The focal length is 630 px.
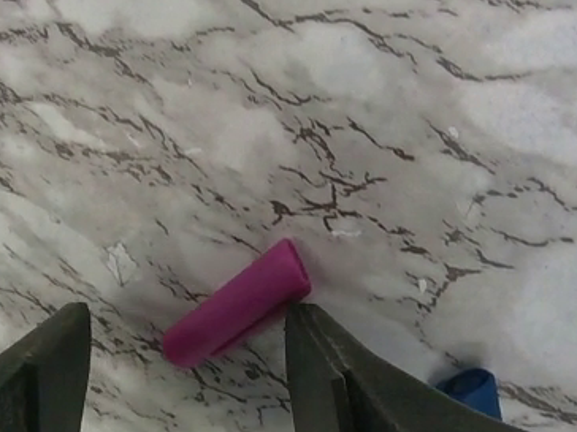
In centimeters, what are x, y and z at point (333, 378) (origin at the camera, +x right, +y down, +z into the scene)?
(0.7, 2.5, 9.4)

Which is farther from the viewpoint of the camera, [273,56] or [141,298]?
[141,298]

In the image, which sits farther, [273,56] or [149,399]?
[149,399]

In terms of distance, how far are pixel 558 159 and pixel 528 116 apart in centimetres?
1.1

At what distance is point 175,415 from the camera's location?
16.5 cm

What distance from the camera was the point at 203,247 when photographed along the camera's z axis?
15.0 centimetres

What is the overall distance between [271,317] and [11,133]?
3.07 inches

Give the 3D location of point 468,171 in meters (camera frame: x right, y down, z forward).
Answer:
(0.038, -0.009, 0.138)

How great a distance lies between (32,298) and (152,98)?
64mm

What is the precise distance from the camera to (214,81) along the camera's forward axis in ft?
0.455

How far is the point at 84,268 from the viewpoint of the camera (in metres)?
0.156

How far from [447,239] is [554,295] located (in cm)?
2.6

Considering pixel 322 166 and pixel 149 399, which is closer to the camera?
pixel 322 166

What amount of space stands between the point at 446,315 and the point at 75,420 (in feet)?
0.281

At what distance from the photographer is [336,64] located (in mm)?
135

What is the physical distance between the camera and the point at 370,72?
13.5cm

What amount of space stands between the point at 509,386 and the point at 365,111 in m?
0.073

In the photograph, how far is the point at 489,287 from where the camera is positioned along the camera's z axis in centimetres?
14.5

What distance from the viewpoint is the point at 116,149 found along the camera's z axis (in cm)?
14.6

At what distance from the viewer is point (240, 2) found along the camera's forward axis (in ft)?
0.438

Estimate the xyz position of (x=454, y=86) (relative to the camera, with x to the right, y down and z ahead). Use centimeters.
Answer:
(3.4, -2.7, 13.4)
